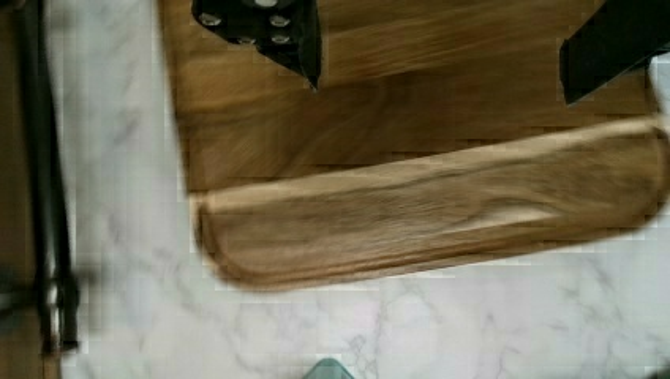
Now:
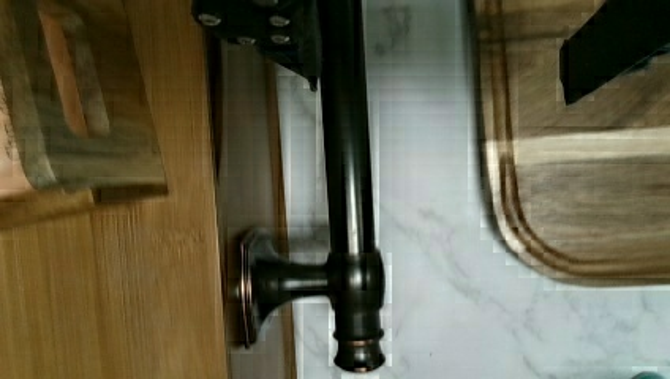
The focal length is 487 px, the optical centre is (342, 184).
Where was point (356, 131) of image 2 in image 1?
[52, 192]
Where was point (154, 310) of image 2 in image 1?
out of view
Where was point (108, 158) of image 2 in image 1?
out of view
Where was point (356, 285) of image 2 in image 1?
[52, 298]
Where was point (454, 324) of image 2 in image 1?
[183, 335]
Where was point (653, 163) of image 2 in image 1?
[302, 201]
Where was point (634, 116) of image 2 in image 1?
[289, 167]
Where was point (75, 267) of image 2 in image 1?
out of view
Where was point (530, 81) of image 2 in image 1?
[216, 152]
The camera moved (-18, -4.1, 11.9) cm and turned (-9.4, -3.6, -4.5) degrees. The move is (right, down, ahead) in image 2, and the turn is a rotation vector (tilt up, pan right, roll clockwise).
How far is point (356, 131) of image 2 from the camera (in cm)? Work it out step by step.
In image 1: (52, 192)
Lens distortion: small
Without the rotation = (52, 192) rotated by (9.4, 3.6, 4.5) degrees = (92, 91)
Parallax in x = 92 − 356 = -264 px
Pixels from centre = 92 − 342 = -250 px
Depth = (focal length × move right − pixels from centre × move ahead) / parallax = (487 × (-18) − (-250) × 11.9) / (-264) = (-8766 − (-2975)) / (-264) = -5791 / (-264) = 21.9 cm
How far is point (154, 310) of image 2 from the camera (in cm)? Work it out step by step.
In image 1: out of view, so can't triangulate
Estimated depth ≈ 18.5 cm
